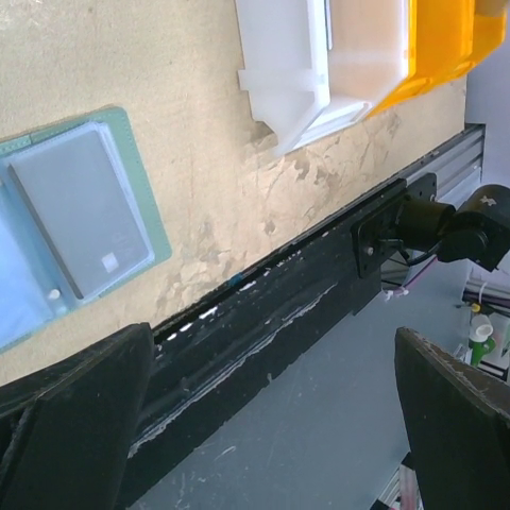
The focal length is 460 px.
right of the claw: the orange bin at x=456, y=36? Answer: yes
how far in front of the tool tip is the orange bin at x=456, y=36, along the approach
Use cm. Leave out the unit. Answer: 37.8
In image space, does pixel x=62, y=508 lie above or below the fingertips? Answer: below
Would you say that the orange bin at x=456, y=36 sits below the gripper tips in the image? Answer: no
